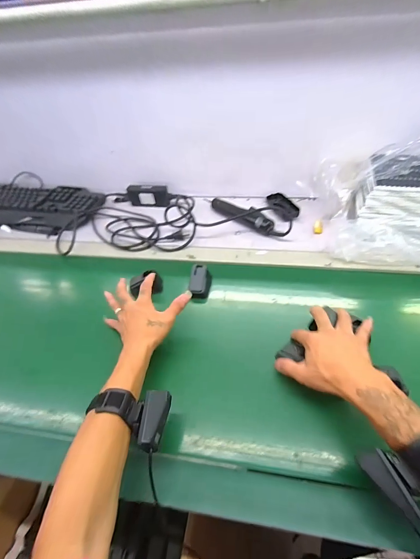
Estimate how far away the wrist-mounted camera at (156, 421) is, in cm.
34.1
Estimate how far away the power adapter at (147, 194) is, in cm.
75.9
